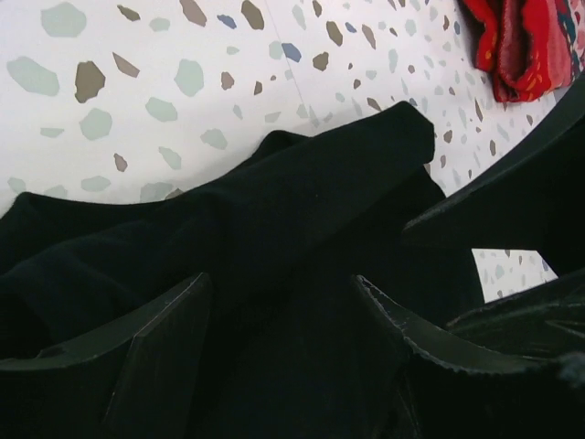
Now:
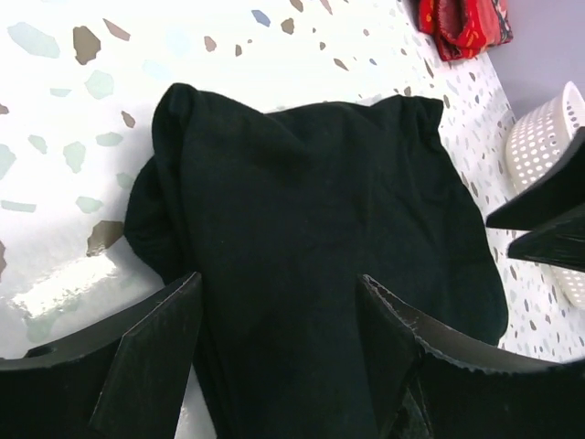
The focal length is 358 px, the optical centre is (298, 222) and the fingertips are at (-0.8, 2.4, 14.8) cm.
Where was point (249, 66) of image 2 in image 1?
[266, 104]
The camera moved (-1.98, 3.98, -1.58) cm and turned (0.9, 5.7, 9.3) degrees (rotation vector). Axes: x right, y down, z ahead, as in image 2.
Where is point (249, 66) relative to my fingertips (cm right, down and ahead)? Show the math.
Match in image 1: (266, 104)
Lens distortion: small
Without the rotation = (266, 104) rotated by (-0.9, -5.7, -9.3) degrees = (212, 118)
Disparity in y = 118 - 66 = 52 px
Pixels from centre = 118 - 222 = -104 px
Depth = (focal length · move down - pixels from centre · move ahead) / disparity = (358 · 3.98 - (-104) · (-1.58)) / 52 = (1424.84 - 164.32) / 52 = 1260.52 / 52 = 24.2 cm
Right of the camera = (x - centre x) · depth / focal length = (249 - 298) · 24.2 / 358 = -3.3 cm
Down from the camera = (y - centre y) · depth / focal length = (66 - 222) · 24.2 / 358 = -10.5 cm
Offset = (right, down, depth) - fingertips = (-3.3, -10.5, 24.2) - (-0.8, 2.4, 14.8) = (-2.5, -12.9, 9.4) cm
If I closed now, would that point be between the fingertips? no
